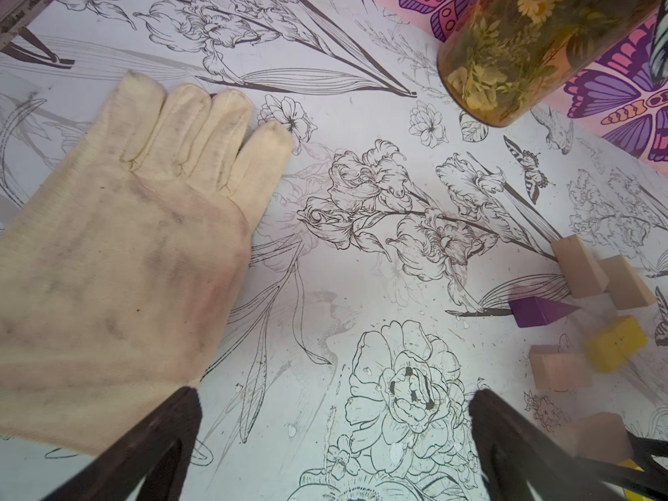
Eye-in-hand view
(1) farther from camera: point (180,451) than point (284,414)? Answer yes or no.
Solution: no
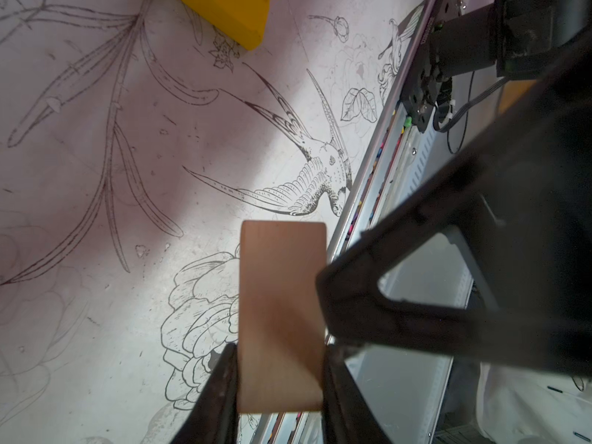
(2) farther from camera: point (107,353) than point (198,391)? Answer yes or no.
Solution: no
